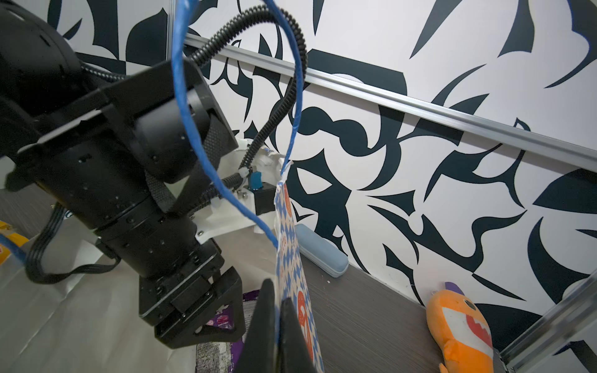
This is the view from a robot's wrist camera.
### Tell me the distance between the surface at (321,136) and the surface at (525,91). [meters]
0.406 meters

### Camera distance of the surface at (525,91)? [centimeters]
39.0 centimeters

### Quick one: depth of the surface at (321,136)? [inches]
23.3 inches

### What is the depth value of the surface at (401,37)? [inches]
17.8 inches

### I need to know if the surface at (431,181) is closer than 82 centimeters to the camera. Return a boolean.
true

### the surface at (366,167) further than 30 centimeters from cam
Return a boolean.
true

